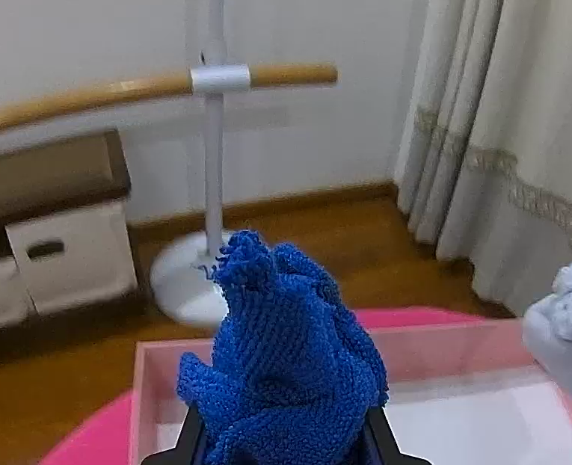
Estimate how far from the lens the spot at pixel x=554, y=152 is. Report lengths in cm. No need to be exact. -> 116 cm.
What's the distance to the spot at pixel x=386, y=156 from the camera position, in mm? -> 1962 mm.
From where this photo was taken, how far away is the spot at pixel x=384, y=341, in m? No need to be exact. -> 0.32 m.
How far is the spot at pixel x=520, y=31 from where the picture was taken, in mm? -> 1135 mm.
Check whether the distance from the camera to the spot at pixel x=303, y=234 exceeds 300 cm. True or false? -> False.
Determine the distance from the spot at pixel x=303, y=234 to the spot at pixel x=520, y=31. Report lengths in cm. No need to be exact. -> 101 cm.
